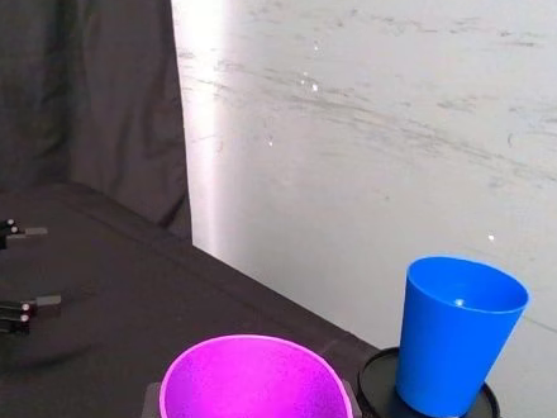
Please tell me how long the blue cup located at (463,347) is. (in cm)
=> 10cm
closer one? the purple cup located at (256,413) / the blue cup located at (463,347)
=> the purple cup
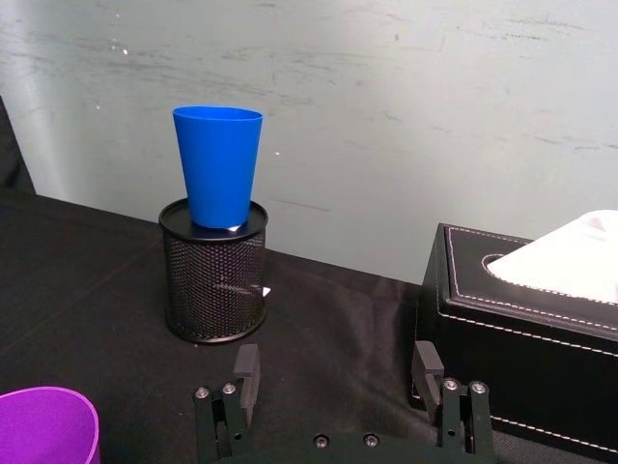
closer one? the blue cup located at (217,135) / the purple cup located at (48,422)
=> the purple cup
